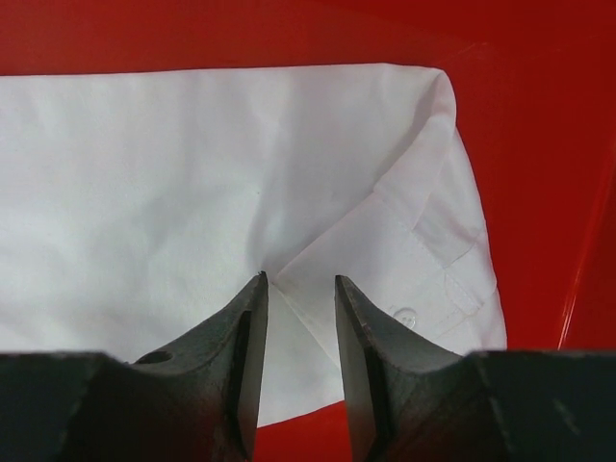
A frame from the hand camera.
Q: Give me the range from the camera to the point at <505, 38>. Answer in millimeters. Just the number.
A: 164
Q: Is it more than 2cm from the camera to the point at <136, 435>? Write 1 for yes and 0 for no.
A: 1
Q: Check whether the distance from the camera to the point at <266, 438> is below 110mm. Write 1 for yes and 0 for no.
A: 0
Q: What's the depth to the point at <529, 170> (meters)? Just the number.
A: 0.179
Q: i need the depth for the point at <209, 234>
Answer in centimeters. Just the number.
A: 14.8
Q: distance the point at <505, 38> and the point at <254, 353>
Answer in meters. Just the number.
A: 0.168
